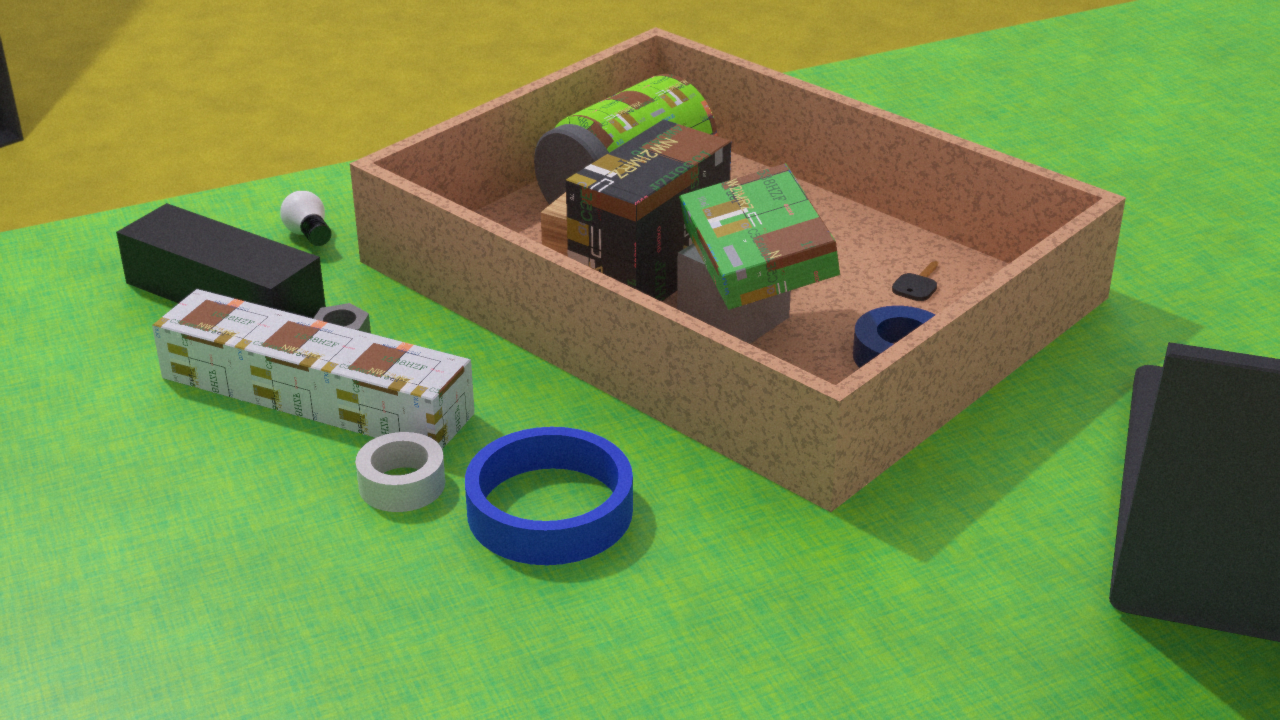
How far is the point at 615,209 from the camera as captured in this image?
107.3 centimetres

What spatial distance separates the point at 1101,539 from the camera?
36.76 inches

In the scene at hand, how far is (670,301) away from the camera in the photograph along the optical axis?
44.43 inches

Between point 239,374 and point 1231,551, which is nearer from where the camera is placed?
point 1231,551

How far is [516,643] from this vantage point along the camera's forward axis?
0.87 metres

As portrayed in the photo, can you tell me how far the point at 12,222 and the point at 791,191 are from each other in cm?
170.3

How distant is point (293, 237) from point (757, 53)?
6.010 ft

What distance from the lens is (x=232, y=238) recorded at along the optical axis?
1.12 metres

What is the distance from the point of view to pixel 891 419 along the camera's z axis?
0.96m

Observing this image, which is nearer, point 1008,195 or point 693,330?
point 693,330

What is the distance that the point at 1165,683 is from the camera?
84.4 centimetres

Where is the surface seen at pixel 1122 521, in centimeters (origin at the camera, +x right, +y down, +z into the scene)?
(25.9, 8.7, 92.8)

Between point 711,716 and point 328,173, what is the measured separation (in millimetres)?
611

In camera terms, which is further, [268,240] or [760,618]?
[268,240]

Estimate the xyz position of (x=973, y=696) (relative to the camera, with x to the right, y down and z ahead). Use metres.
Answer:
(0.161, 0.163, 0.837)

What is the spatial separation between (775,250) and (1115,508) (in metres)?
0.24

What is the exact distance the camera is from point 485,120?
120.1cm
